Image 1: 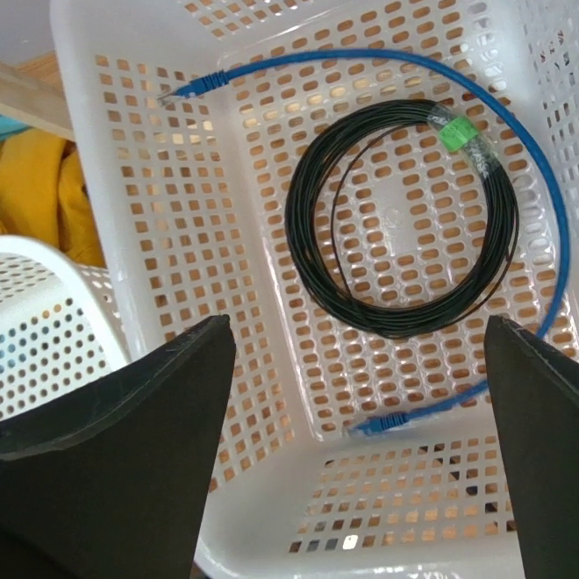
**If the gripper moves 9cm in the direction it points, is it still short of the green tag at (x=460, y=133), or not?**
yes

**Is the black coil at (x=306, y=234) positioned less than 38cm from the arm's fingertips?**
yes

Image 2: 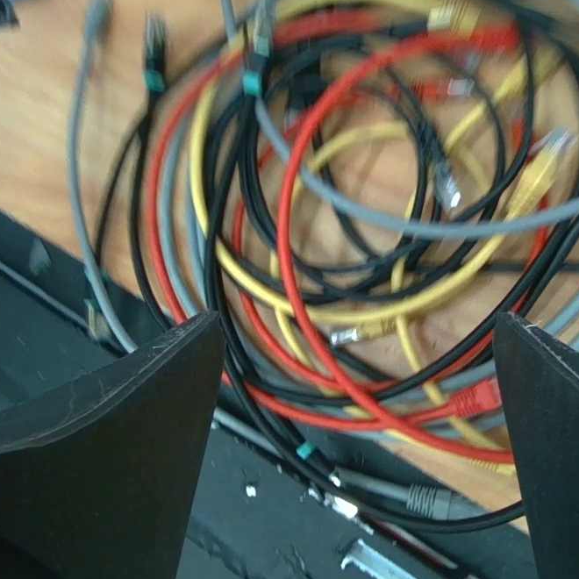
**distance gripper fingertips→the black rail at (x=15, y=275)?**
About 35.0cm.

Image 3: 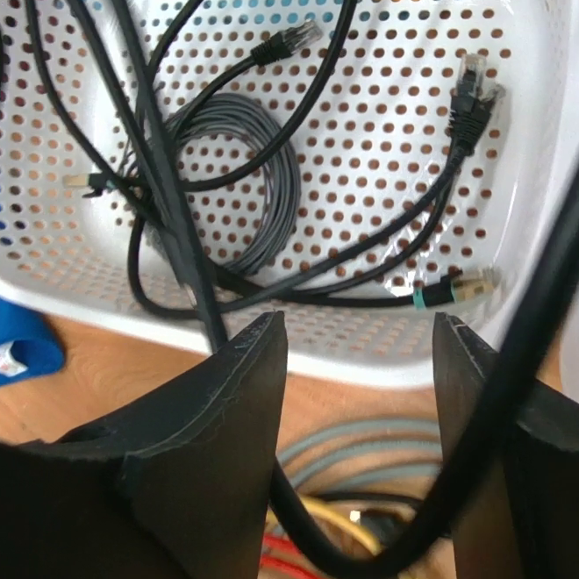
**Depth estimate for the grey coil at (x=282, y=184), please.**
Somewhere near 33.3cm.

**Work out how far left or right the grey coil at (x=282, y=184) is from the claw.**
Estimate: 4.5cm to the left.

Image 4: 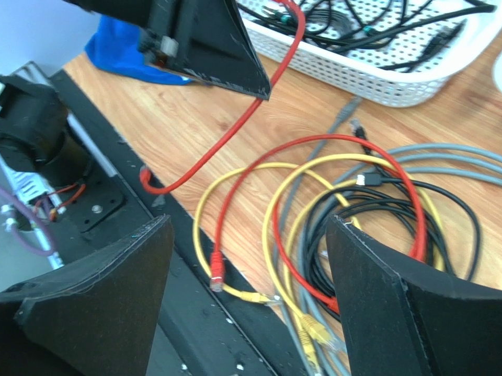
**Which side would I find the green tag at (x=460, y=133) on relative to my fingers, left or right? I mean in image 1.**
Should be right.

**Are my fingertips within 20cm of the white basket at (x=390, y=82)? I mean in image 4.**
no

